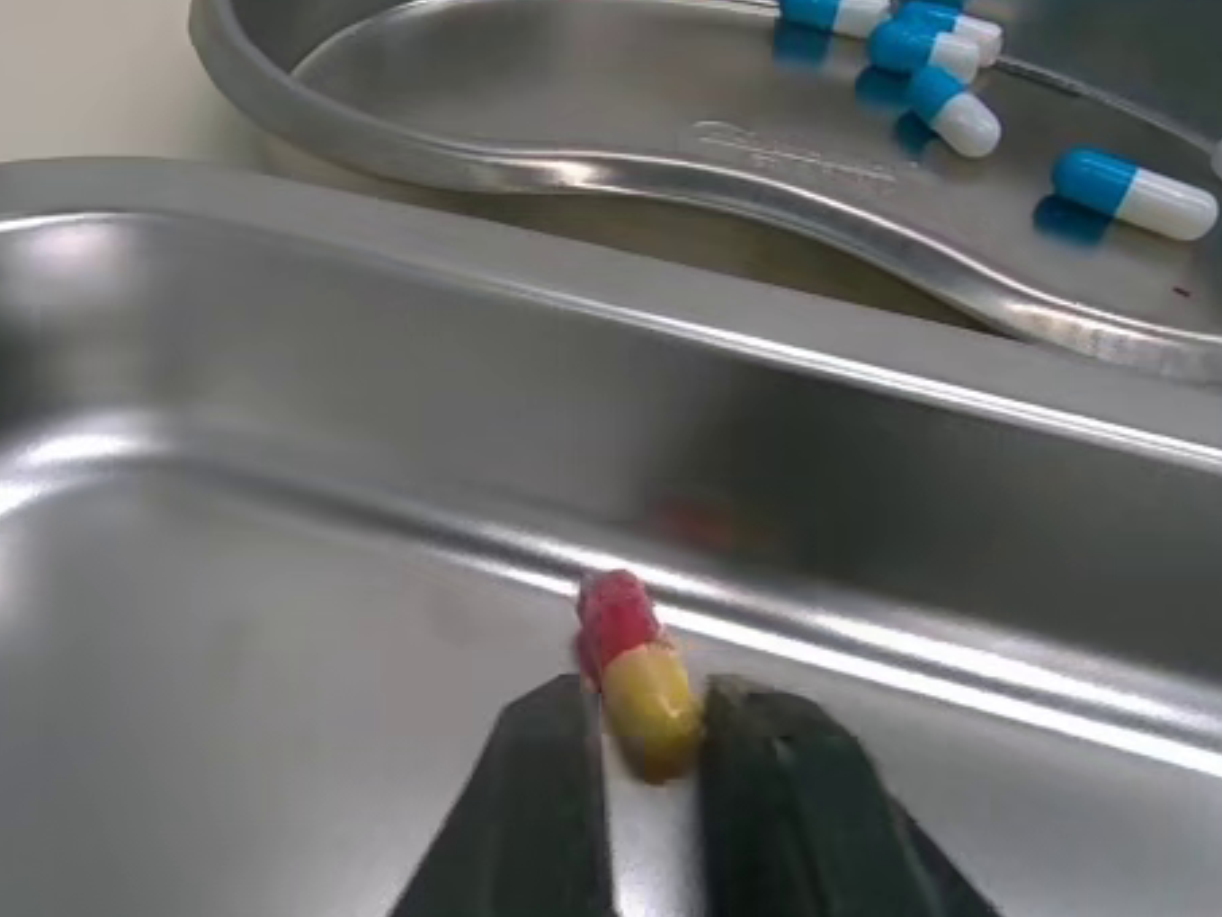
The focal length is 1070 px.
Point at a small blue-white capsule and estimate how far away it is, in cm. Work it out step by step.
Location: (1088, 176)
Edges: (1058, 165), (1212, 224)
Size in the image = sqrt((1212 - 1058)**2 + (224 - 165)**2) = 165 px
Actual size ~ 2.4 cm
Distance = focal length * actual size / size in the image = 1070 * 2.4 / 165 = 15.6 cm
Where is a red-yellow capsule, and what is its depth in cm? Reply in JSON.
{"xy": [632, 662], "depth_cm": 10.2}
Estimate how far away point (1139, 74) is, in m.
0.177
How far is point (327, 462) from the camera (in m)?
0.120
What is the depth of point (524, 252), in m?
0.109
